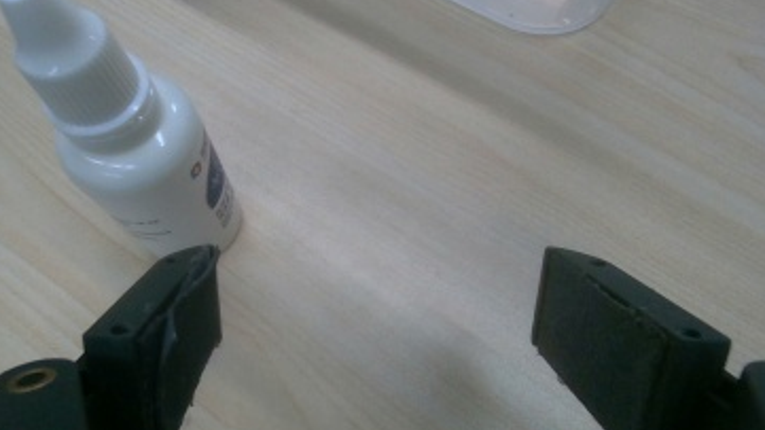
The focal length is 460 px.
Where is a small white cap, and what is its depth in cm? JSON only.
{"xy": [85, 77], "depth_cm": 7.5}
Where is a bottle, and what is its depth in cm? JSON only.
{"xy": [136, 151], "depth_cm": 9.0}
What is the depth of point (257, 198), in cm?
14.6
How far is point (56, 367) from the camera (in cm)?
6.2
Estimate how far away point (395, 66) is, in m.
0.163
